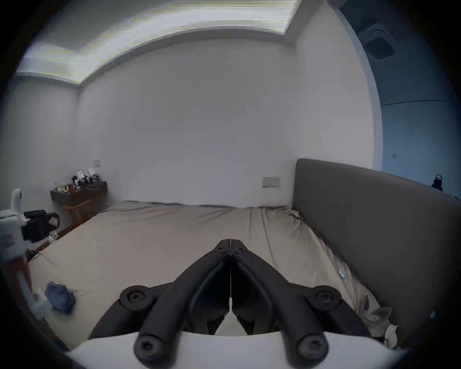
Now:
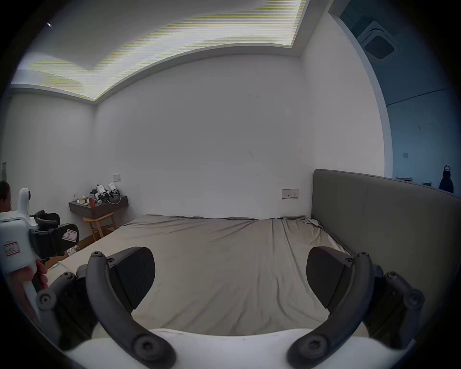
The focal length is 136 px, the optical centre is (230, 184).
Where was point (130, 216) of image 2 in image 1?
[109, 202]
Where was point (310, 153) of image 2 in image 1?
[294, 141]
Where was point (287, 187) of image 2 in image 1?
[267, 175]
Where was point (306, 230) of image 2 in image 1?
[285, 221]
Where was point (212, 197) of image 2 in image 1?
[189, 182]
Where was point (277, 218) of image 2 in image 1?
[256, 207]
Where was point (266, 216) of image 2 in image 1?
[245, 204]
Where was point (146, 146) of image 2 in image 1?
[126, 129]
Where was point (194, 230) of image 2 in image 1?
[169, 217]
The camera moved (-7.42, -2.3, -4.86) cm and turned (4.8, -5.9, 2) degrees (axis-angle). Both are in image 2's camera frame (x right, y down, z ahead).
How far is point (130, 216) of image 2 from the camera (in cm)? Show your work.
In image 1: (109, 202)
Lens distortion: too large to triangulate
Depth ≈ 155.1 cm
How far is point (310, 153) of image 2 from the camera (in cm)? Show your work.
In image 1: (294, 141)
Lens distortion: too large to triangulate
Depth ≈ 120.9 cm
